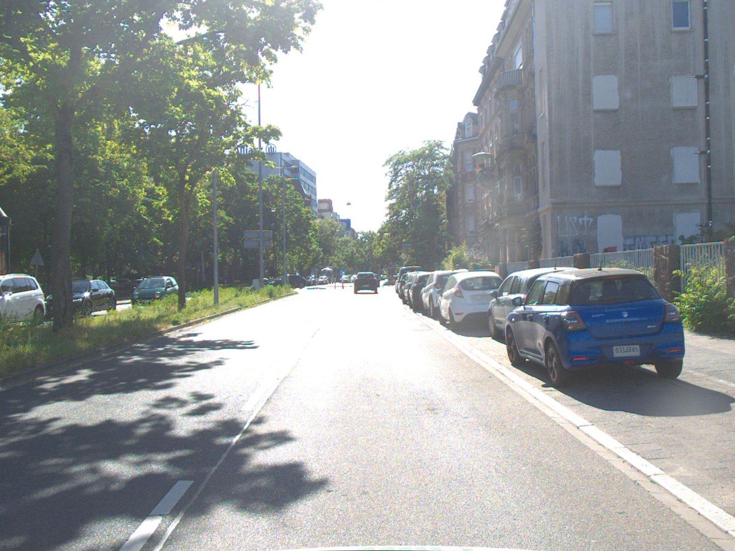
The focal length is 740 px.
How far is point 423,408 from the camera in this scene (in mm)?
8335

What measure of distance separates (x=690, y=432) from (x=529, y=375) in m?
4.06

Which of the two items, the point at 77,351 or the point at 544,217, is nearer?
the point at 77,351

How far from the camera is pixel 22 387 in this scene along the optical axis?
9806 mm

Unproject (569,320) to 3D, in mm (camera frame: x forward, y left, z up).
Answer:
(9687, -2644, -561)

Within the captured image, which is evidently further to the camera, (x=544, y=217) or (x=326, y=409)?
(x=544, y=217)

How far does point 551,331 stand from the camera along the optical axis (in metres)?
10.2

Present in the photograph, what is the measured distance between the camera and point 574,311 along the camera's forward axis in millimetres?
9704

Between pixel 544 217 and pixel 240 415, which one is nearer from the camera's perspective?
pixel 240 415

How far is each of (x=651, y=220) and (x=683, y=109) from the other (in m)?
5.58

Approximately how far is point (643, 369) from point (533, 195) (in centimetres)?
3214

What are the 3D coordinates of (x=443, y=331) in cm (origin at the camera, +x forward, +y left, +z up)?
(1897, -193, -137)

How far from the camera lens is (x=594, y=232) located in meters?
37.4

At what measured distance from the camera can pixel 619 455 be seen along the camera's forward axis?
6231 mm

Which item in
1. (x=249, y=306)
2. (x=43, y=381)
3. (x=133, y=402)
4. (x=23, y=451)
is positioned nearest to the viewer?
(x=23, y=451)

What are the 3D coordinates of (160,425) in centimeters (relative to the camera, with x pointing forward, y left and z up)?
(734, 204, -141)

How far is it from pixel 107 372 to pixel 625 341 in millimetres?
7473

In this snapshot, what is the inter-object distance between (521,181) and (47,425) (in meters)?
40.0

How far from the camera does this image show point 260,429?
7.22m

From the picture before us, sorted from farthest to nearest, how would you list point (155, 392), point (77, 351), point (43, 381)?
point (77, 351)
point (43, 381)
point (155, 392)

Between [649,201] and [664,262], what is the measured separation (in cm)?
2062

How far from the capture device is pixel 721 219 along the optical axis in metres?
37.2

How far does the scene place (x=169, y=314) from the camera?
22.3 metres
